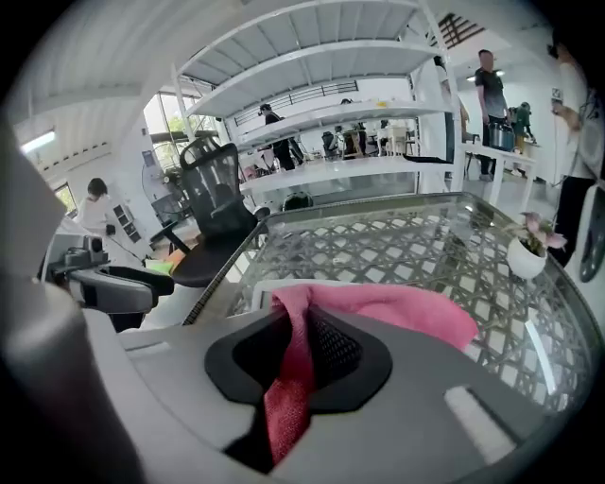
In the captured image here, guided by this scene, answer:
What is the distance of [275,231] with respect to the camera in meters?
0.358

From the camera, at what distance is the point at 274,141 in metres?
1.288

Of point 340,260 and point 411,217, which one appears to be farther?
point 411,217

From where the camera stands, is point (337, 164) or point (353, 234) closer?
point (353, 234)

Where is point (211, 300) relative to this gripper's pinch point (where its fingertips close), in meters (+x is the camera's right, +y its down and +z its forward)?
(-0.145, 0.051, 0.094)

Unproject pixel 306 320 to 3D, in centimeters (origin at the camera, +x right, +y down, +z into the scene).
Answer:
(0.2, 5.8, 9.0)

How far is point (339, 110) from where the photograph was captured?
2.178ft

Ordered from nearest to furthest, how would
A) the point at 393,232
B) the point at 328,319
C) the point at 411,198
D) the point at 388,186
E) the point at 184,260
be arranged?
the point at 328,319, the point at 393,232, the point at 411,198, the point at 184,260, the point at 388,186

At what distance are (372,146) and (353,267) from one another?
4693 mm

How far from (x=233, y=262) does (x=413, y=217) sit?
0.392 metres

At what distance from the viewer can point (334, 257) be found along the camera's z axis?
0.236 m

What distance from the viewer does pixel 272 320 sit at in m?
0.075

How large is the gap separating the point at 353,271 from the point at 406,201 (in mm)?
262

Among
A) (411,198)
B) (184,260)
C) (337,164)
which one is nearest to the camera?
(411,198)

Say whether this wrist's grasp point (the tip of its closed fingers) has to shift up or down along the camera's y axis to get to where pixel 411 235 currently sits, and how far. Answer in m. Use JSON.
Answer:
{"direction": "up", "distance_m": 0.055}

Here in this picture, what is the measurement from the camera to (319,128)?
114.5 cm

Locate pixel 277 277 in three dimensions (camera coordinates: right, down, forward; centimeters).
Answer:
(-4.3, 6.7, 22.9)

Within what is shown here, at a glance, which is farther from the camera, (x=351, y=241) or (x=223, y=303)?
(x=351, y=241)

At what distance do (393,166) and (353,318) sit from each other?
1.076 m

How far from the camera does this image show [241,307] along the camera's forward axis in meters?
0.189

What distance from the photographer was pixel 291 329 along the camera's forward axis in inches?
3.46

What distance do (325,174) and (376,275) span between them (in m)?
0.897

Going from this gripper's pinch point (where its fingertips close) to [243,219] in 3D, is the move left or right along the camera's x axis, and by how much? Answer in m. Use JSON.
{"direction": "left", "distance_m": 0.374}

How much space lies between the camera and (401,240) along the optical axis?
0.223 metres

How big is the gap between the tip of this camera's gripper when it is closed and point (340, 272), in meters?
0.118

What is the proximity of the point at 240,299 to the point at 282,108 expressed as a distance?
736.3cm

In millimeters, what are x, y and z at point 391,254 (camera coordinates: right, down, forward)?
(140, 28, 204)
